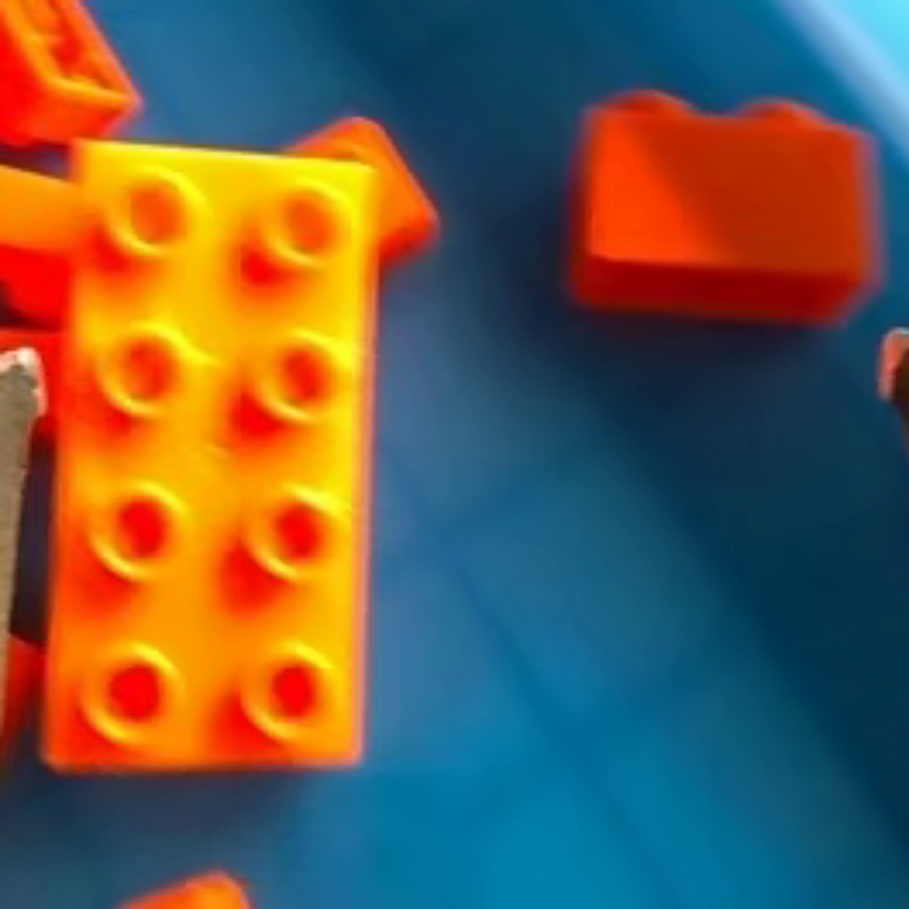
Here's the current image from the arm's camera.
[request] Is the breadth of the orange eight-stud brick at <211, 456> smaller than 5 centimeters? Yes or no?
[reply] Yes
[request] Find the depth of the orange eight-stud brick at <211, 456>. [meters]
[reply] 0.137
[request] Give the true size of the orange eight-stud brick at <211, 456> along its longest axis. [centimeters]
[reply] 6.3
